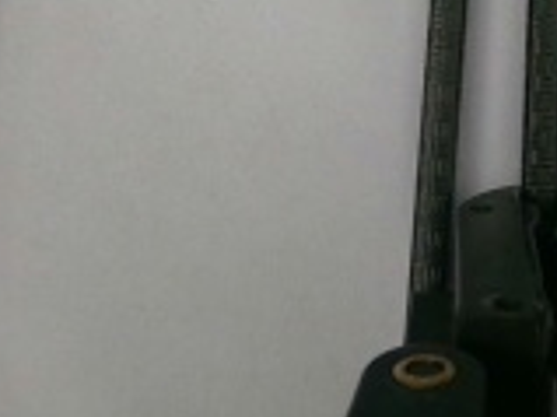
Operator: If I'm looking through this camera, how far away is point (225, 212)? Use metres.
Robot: Approx. 0.114 m
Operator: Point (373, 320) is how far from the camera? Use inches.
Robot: Approx. 4.3 in
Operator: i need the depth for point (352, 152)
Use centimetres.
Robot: Approx. 10.8 cm
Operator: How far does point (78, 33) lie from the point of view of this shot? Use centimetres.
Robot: Approx. 11.7 cm
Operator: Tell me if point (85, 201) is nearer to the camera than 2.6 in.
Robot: No
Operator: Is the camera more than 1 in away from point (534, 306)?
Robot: Yes
